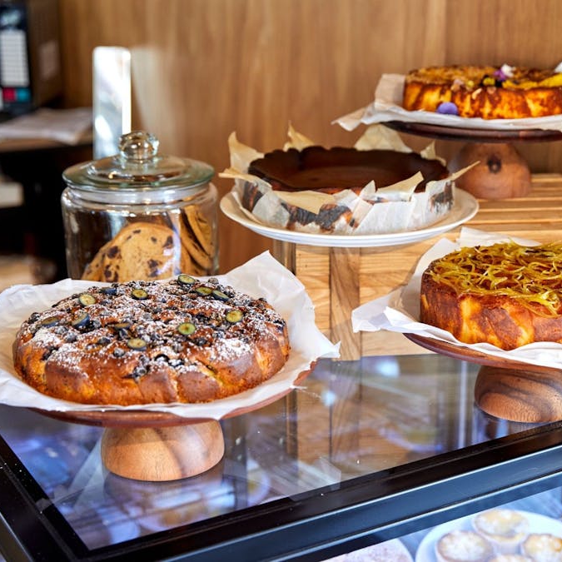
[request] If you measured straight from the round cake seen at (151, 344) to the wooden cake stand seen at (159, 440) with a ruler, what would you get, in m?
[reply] 0.10 meters.
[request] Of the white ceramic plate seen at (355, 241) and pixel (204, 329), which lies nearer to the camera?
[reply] Pixel (204, 329).
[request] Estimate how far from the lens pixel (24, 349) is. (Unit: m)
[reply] 1.28 meters.
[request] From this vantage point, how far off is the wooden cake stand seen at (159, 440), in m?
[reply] 1.30 meters.
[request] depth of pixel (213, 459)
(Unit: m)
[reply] 1.32 meters.
